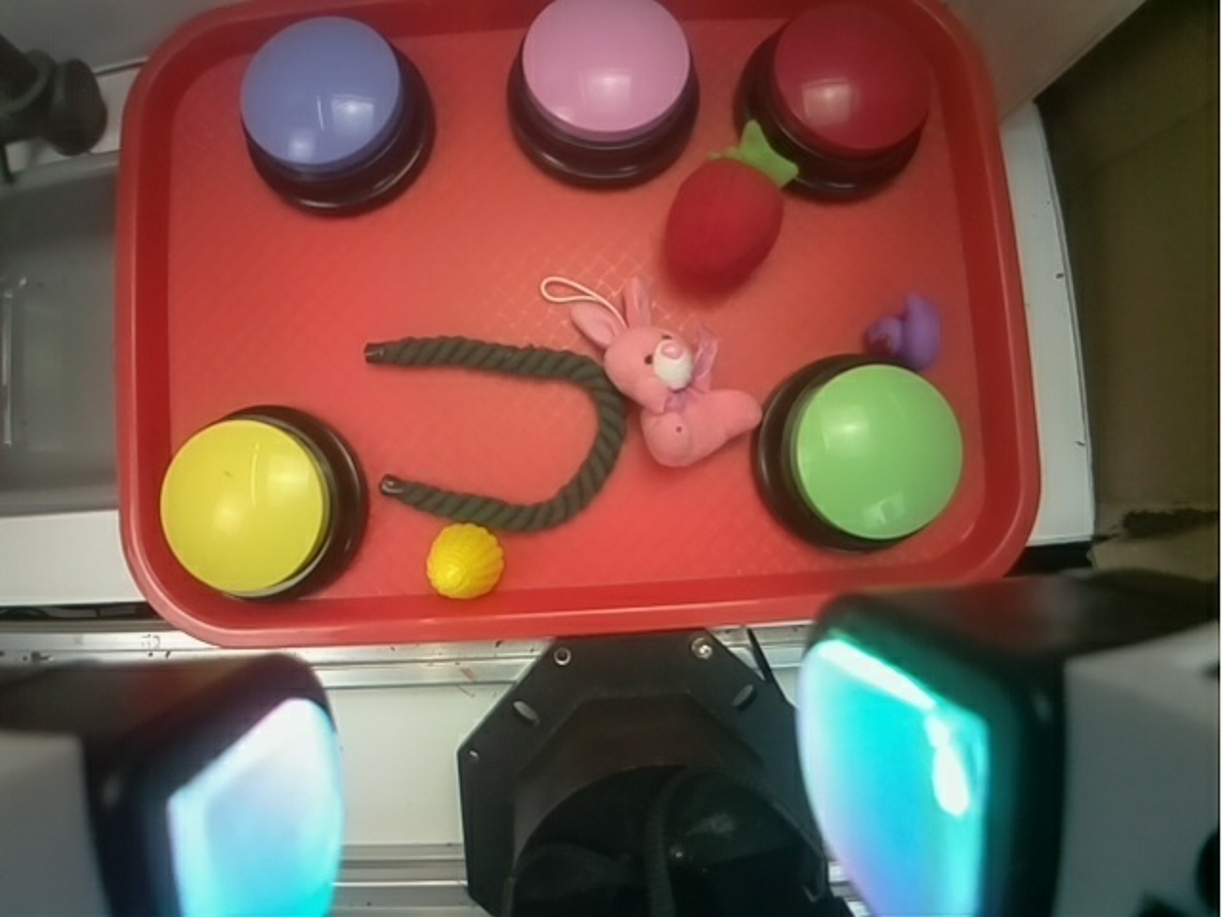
**Question:** To pick up the red fuzzy strawberry, how wide is it across (inches)? Just the number.
**Answer:** 1.7

**Question:** Compute the depth of the green button @ (875, 449) in camera coordinates. In inches, please. Just the number.
**Answer:** 9.8

**Question:** I need the actual distance from the red fuzzy strawberry @ (726, 220) to the pink plush animal @ (669, 383), not the on-screen one. In inches, please. Just the number.
**Answer:** 2.6

